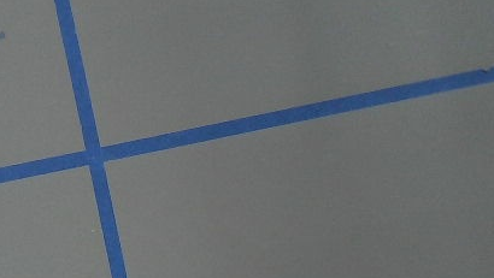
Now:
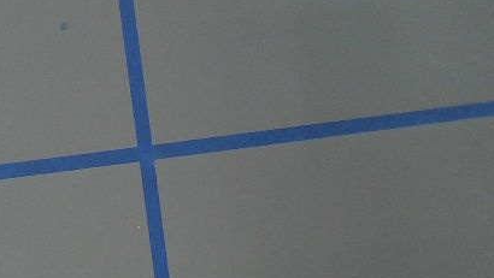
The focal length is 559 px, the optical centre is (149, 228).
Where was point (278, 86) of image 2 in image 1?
[224, 77]
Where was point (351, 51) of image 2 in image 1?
[295, 36]
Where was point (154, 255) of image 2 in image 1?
[111, 258]
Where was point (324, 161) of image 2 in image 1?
[276, 151]
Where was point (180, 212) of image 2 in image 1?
[133, 213]
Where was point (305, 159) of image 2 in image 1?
[256, 150]
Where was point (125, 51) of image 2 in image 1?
[66, 54]
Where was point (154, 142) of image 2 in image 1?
[102, 144]
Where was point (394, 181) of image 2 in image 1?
[348, 165]
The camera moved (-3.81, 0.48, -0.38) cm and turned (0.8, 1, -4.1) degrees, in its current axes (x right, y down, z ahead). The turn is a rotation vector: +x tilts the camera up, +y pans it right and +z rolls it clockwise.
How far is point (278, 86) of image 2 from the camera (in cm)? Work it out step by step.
Match in image 1: (224, 77)
Lens distortion: small
With the camera's turn undone = (224, 77) rotated by (-0.8, -1, 4.1) degrees = (224, 91)
Disparity in x = 224 - 278 = -54 px
Pixels from centre = 224 - 149 = 75 px
Depth = (focal length * move right - pixels from centre * move ahead) / disparity = (559 * (-3.81) - 75 * (-0.38)) / (-54) = (-2129.79 - (-28.5)) / (-54) = -2101.29 / (-54) = 38.9 cm
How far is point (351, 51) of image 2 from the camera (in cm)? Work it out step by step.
Match in image 1: (295, 36)
Lens distortion: small
With the camera's turn undone = (295, 36) rotated by (-0.8, -1, 4.1) degrees = (297, 56)
Disparity in x = 297 - 351 = -54 px
Pixels from centre = 297 - 149 = 148 px
Depth = (focal length * move right - pixels from centre * move ahead) / disparity = (559 * (-3.81) - 148 * (-0.38)) / (-54) = (-2129.79 - (-56.24)) / (-54) = -2073.55 / (-54) = 38.4 cm
